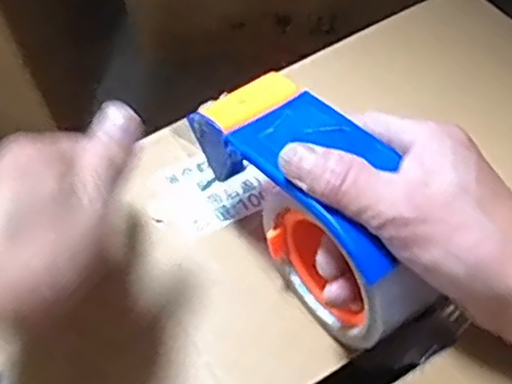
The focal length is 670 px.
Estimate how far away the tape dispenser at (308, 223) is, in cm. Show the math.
Opposite edges: (252, 80), (411, 320)
True size ≈ 15.8 cm
Size in the image = √((411 − 252)² + (320 − 80)²) = 288 px
Depth = focal length × true size ÷ size in the image = 670 × 15.8 ÷ 288 = 36.8 cm
